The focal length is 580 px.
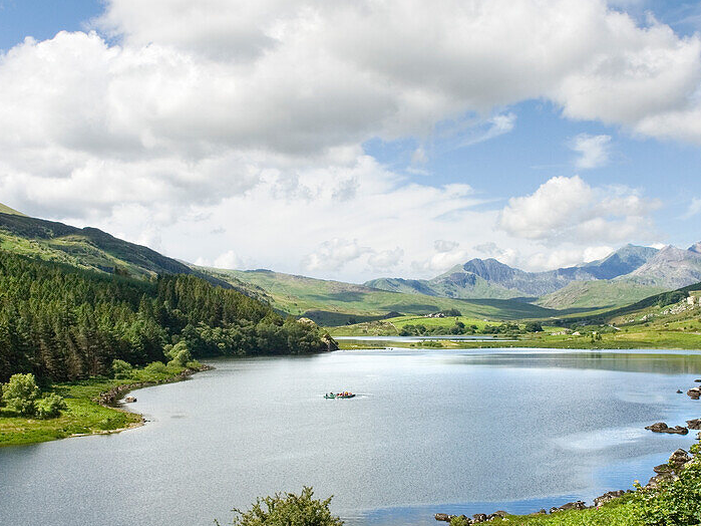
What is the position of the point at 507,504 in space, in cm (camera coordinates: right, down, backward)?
(1412, 2195, -5255)

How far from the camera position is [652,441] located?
78.1m

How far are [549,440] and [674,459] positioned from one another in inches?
820

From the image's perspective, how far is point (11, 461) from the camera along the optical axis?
65.8 meters

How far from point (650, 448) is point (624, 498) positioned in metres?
36.1

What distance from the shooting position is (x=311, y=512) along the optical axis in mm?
27208

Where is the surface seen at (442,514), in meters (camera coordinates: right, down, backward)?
(7.69, 21.32, -48.55)

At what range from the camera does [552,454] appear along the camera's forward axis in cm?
7227

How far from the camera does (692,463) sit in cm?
2090

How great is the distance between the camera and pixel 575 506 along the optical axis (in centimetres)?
4813

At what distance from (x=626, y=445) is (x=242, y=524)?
6347cm

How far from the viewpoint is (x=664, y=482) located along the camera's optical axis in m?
22.7

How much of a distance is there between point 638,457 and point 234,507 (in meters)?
47.9

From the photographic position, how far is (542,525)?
108 feet

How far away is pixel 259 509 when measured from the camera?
28262 millimetres

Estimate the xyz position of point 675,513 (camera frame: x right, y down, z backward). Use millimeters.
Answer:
(10944, 8538, -20106)
